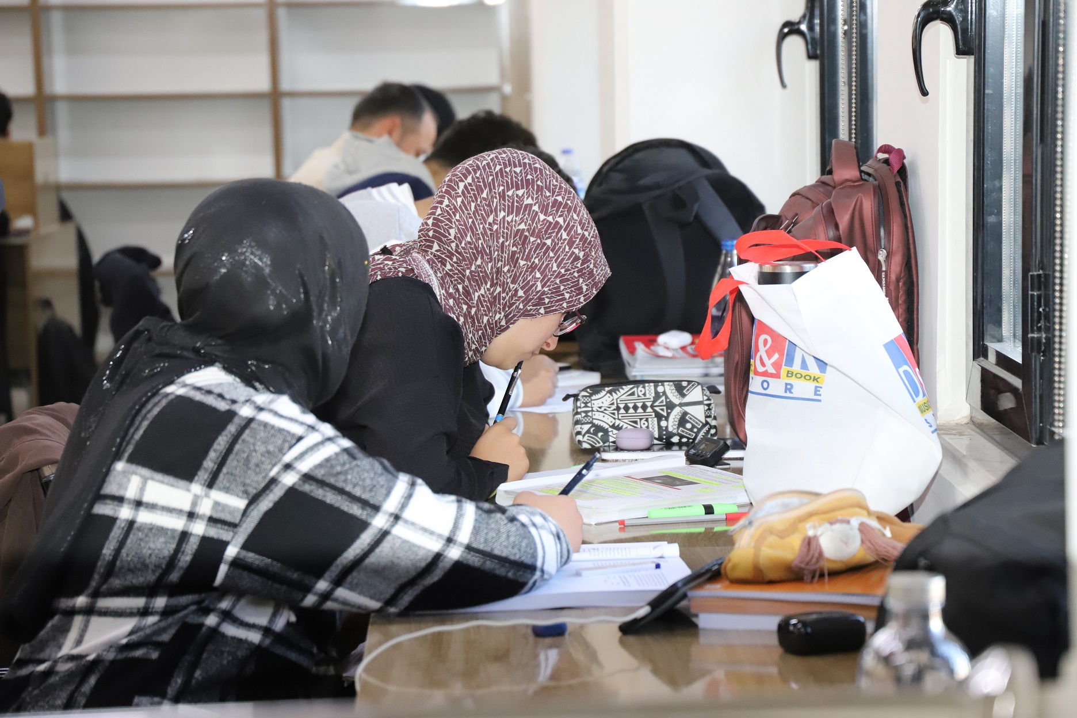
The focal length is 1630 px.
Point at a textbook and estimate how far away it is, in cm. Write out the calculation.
Pixel: (634, 487)
Edge pixels: (499, 491), (742, 484)
Apparent size = √((742 − 499)² + (491 − 484)²) = 243 px
Physical size ≈ 32.2 cm
Distance from the camera = focal length × physical size ÷ apparent size = 1630 × 32.2 ÷ 243 = 216.0 cm
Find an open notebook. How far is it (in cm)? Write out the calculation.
Pixel: (604, 583)
Edge pixels: (460, 610), (682, 561)
Apparent size = √((682 − 460)² + (610 − 561)²) = 227 px
Physical size ≈ 24.6 cm
Distance from the camera = focal length × physical size ÷ apparent size = 1630 × 24.6 ÷ 227 = 176.6 cm
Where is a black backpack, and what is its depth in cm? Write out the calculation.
Pixel: (1004, 561)
Edge pixels: (997, 642), (1015, 466)
Apparent size = √((1015 − 997)² + (642 − 466)²) = 177 px
Physical size ≈ 15.4 cm
Distance from the camera = focal length × physical size ÷ apparent size = 1630 × 15.4 ÷ 177 = 141.8 cm
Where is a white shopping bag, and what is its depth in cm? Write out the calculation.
Pixel: (832, 386)
Edge pixels: (774, 232), (879, 509)
Apparent size = √((879 − 774)² + (509 − 232)²) = 296 px
Physical size ≈ 36.0 cm
Distance from the camera = focal length × physical size ÷ apparent size = 1630 × 36.0 ÷ 296 = 198.2 cm
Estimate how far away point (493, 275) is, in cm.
238.6
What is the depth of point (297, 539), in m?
1.634
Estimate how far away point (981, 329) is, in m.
2.257
